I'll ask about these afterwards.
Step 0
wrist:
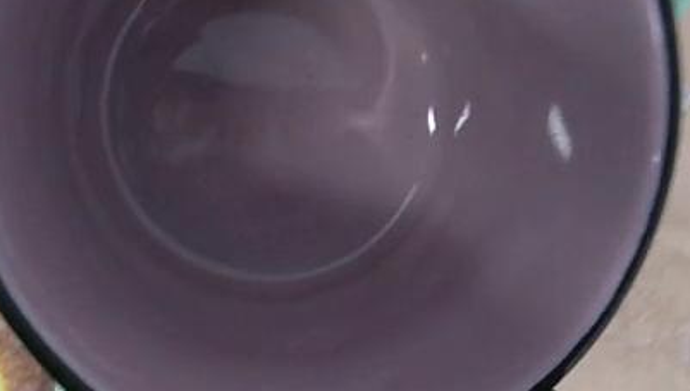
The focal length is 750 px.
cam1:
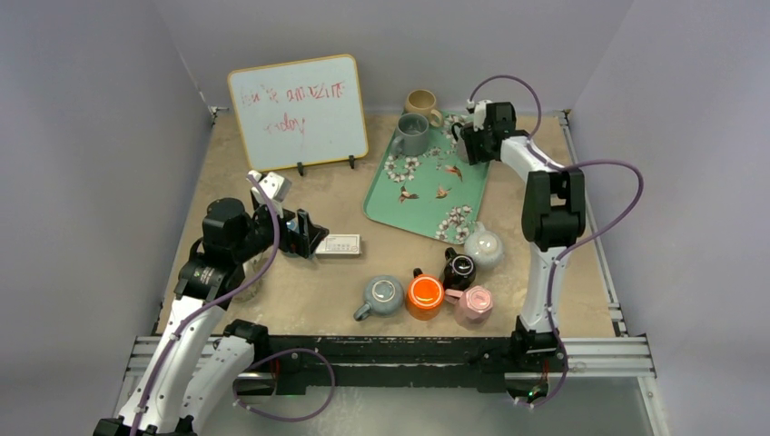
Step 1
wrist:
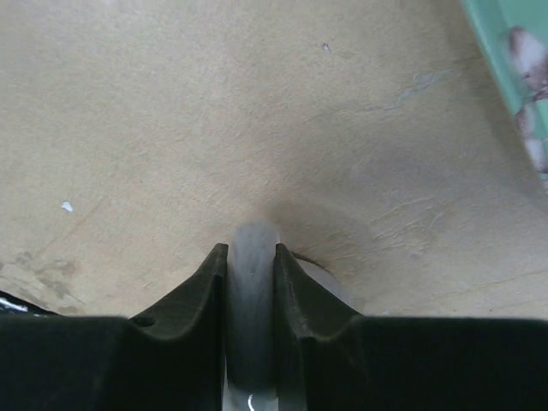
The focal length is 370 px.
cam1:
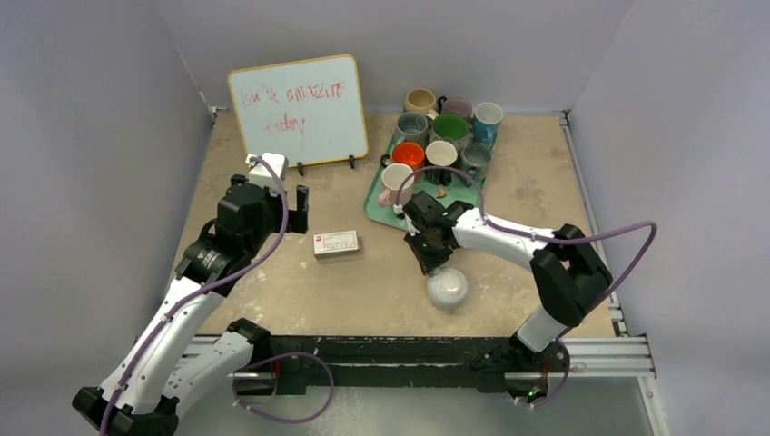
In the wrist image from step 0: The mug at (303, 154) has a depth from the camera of 128 millimetres.
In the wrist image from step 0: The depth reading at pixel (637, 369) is 202 millimetres.
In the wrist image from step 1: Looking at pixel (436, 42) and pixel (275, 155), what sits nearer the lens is pixel (436, 42).
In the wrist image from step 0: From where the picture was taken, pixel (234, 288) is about 120 millimetres away.
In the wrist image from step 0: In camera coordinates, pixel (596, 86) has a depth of 95 millimetres.
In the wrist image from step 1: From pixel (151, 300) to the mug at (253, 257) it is 122 millimetres.
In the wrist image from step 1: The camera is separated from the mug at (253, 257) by 123 millimetres.
